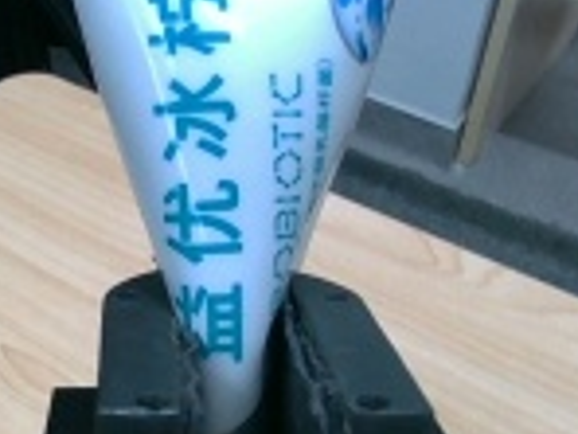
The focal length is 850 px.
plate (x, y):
Not found.
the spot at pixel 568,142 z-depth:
1584 millimetres.
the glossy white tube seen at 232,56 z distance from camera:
84 millimetres.
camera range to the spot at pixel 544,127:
1615 millimetres.
